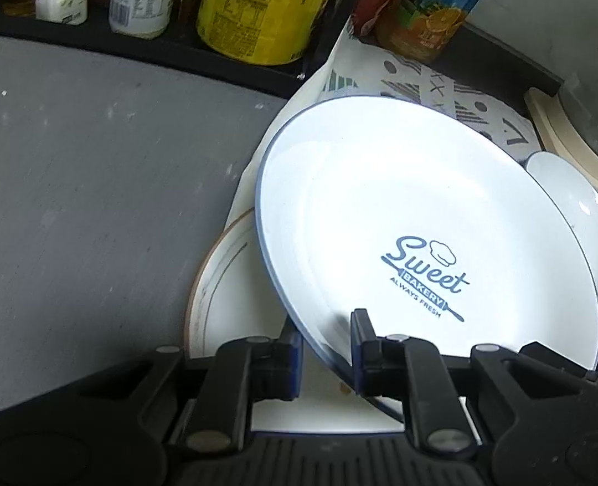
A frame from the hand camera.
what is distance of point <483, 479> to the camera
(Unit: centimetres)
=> 5.0 cm
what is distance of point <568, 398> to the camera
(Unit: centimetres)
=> 6.3 cm
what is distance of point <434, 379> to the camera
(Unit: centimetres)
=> 8.2 cm
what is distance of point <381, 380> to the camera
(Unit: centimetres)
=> 10.7 cm
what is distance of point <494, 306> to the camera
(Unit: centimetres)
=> 20.2 cm
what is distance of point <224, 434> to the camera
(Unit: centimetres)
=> 6.4 cm
